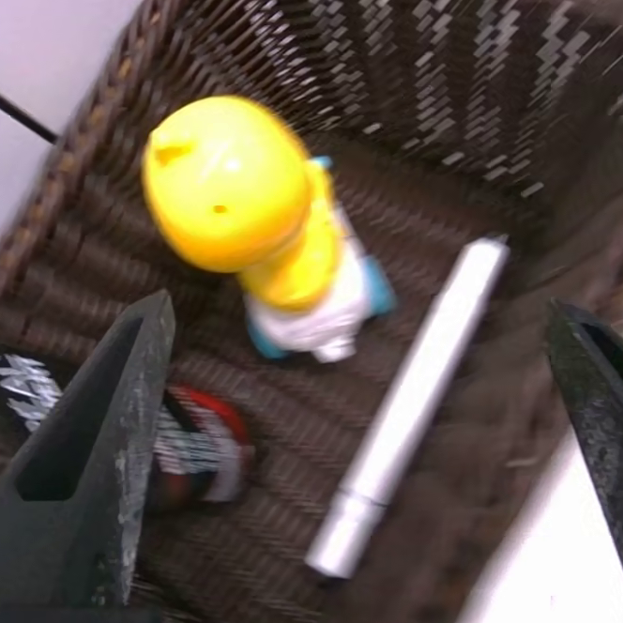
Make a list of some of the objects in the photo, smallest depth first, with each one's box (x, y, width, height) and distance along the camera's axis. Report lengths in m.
- yellow toy figure: [143, 96, 251, 266], 0.170 m
- white marker: [306, 237, 203, 341], 0.260 m

